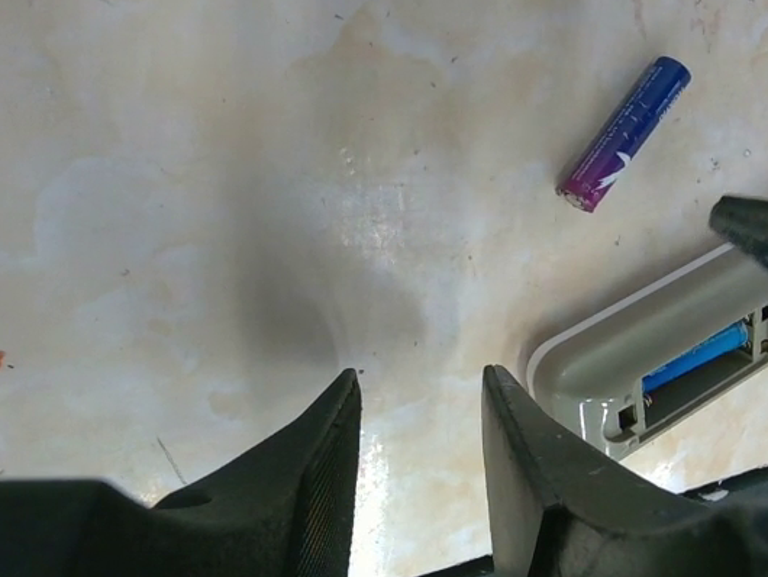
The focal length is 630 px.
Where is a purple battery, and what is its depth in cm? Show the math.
Pixel: (664, 81)
Edges: (572, 203), (678, 62)
Apparent size = sqrt((678 - 572)^2 + (203 - 62)^2) = 176 px
Physical size ≈ 4.4 cm
Depth = focal length * physical size / apparent size = 630 * 4.4 / 176 = 15.8 cm
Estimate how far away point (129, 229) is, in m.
0.12
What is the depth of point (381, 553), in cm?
18.7
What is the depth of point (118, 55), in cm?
11.1
